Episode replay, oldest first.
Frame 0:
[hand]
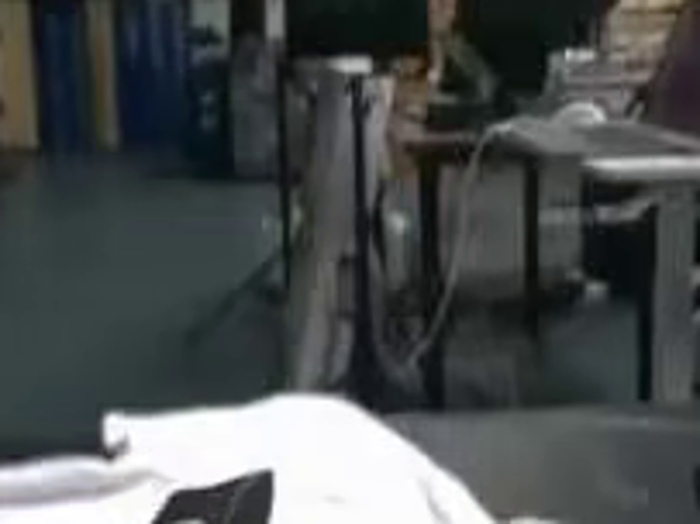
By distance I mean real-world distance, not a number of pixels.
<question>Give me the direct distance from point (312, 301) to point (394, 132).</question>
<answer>about 0.51 meters</answer>
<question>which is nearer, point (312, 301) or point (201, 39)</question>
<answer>point (312, 301)</answer>
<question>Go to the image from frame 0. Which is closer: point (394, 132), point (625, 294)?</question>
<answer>point (394, 132)</answer>
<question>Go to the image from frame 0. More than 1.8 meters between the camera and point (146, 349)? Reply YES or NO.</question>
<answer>YES</answer>
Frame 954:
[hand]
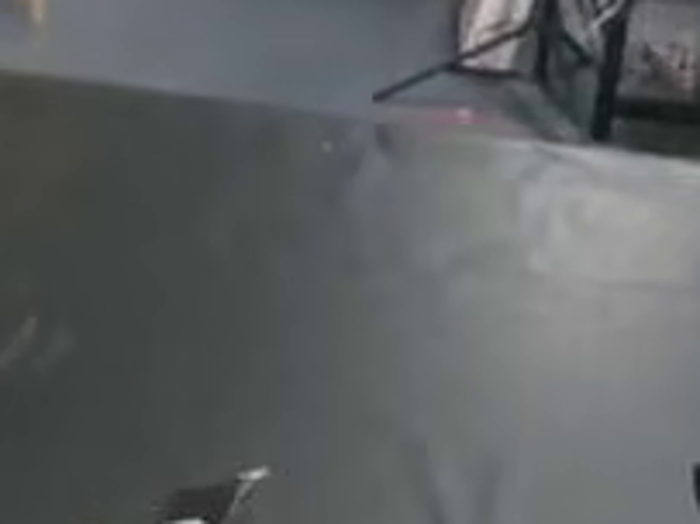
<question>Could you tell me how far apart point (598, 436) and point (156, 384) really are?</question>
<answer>about 0.18 meters</answer>
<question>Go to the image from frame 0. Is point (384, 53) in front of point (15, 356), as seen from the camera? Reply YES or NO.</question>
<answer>YES</answer>
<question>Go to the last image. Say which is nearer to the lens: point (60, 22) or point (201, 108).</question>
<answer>point (201, 108)</answer>
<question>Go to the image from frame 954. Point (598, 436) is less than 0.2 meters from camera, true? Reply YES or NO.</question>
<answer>NO</answer>
